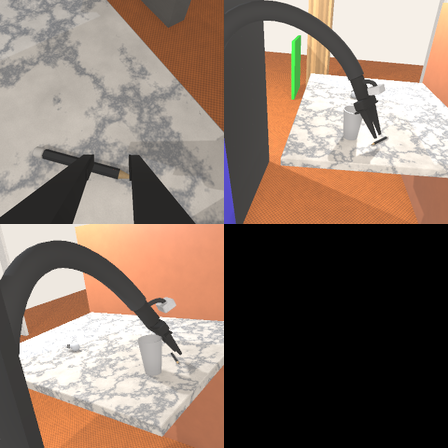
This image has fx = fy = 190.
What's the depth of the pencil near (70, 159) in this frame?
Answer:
0.176 metres.
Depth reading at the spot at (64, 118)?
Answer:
0.201 metres.
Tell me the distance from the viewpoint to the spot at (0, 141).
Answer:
0.194 metres.
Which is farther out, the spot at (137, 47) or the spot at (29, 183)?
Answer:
The spot at (137, 47).
